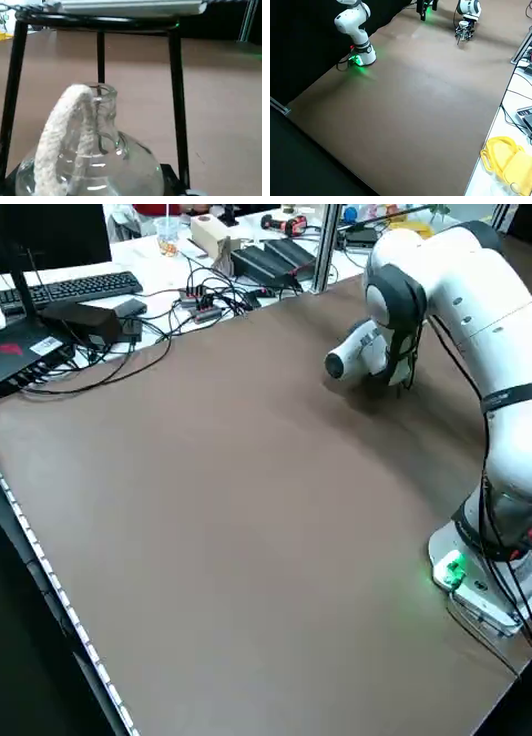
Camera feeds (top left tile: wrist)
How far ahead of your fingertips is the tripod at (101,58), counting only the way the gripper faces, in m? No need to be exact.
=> 0.06
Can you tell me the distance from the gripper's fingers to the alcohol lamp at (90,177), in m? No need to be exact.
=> 0.03
